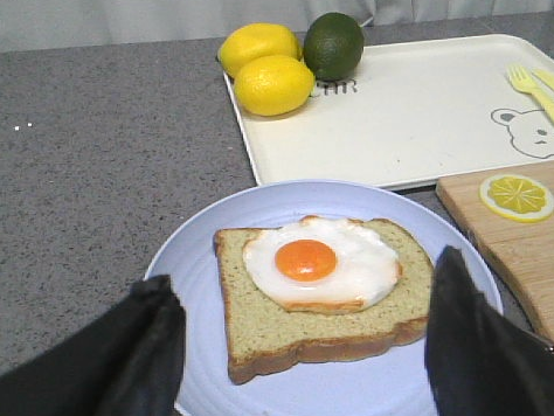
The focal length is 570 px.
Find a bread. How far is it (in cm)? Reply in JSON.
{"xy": [268, 338], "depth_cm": 34.1}
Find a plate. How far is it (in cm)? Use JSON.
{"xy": [365, 411], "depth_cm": 32.9}
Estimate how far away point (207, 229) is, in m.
0.418
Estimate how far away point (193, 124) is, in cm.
57.1
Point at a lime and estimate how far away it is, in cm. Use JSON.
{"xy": [333, 41], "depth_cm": 60.7}
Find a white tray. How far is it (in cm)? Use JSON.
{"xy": [427, 110], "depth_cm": 59.9}
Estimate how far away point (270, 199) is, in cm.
44.2
